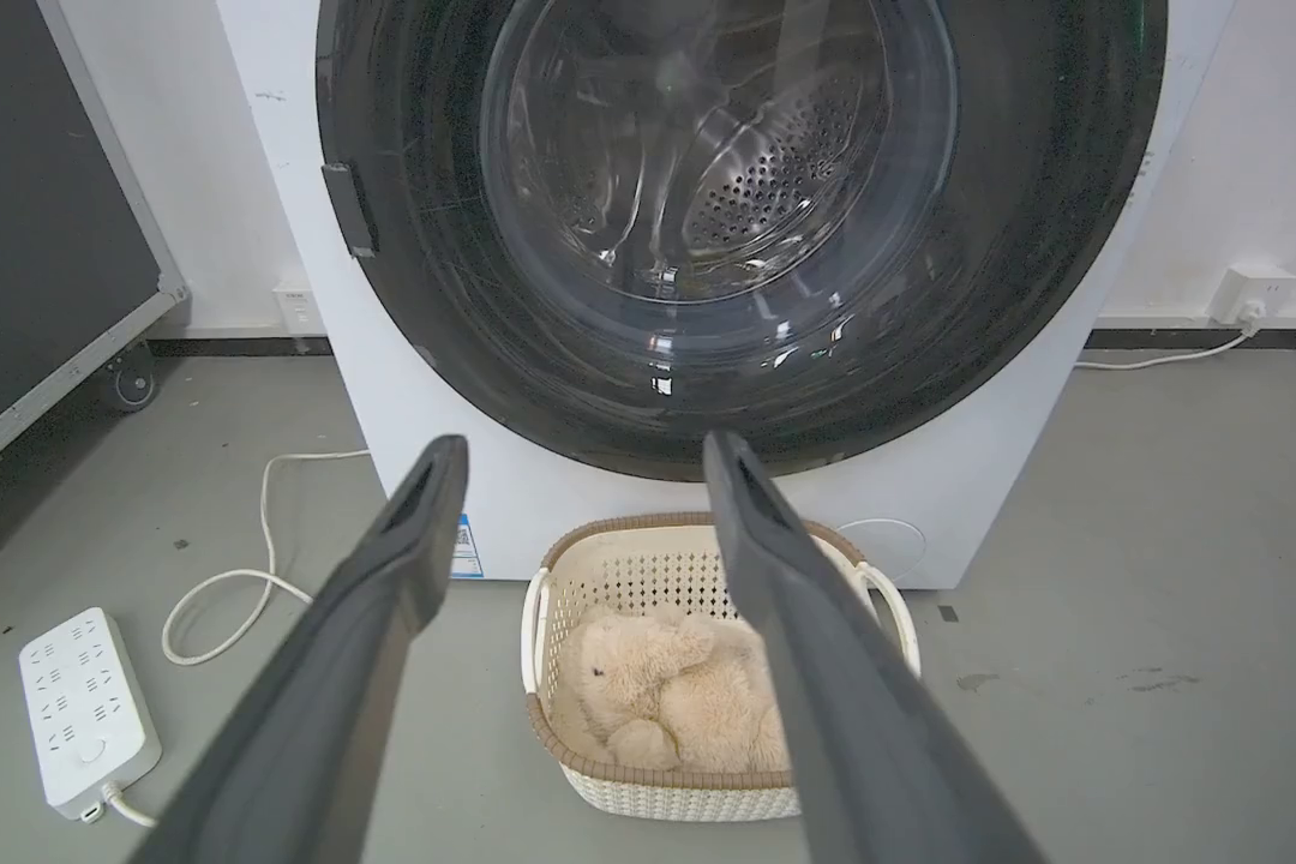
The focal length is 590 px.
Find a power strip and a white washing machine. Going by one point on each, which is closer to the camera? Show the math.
Power strip: pixel (91, 724), depth ≈ 56.6 cm
White washing machine: pixel (753, 217), depth ≈ 44.4 cm
Depths: 44.4 < 56.6
Closer: white washing machine
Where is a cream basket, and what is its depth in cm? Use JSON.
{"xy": [640, 562], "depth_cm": 59.5}
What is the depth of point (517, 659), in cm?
62.8
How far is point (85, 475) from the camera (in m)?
0.929
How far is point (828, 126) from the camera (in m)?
0.399
